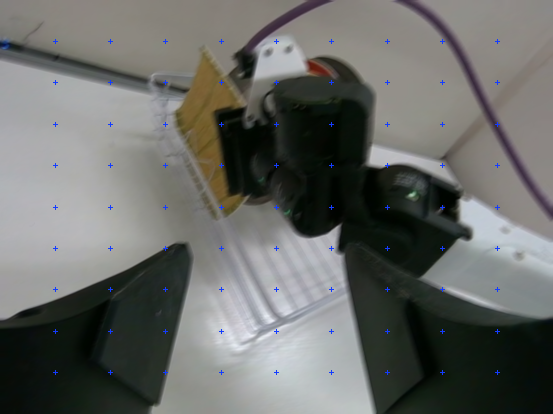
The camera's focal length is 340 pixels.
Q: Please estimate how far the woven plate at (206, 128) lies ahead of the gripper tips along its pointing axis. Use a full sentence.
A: Ignoring sideways offset, the woven plate at (206, 128) is ahead of the fingertips along the tool axis by 11.9 inches.
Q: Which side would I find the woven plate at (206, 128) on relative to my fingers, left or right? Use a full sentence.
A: The lateral correction needed for the woven plate at (206, 128) is to the left.
